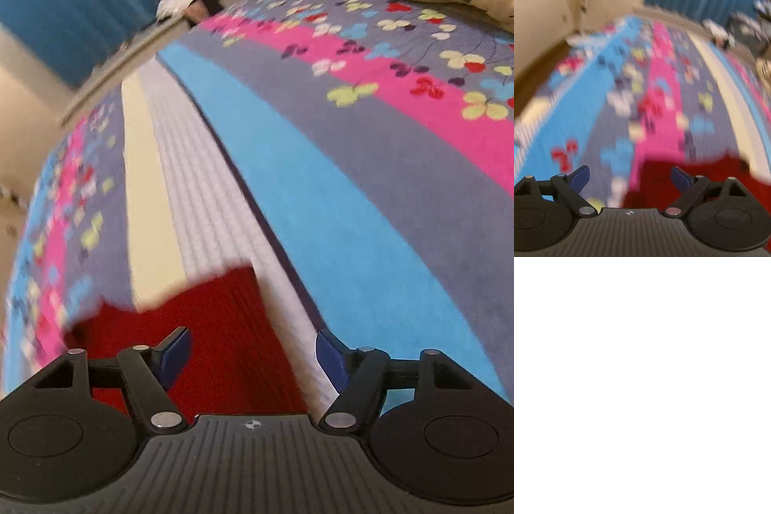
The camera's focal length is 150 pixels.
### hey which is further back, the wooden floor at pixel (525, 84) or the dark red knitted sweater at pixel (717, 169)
the wooden floor

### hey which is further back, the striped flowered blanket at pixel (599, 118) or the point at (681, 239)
the striped flowered blanket at pixel (599, 118)

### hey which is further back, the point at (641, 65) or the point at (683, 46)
the point at (683, 46)

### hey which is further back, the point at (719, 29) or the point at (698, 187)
the point at (719, 29)

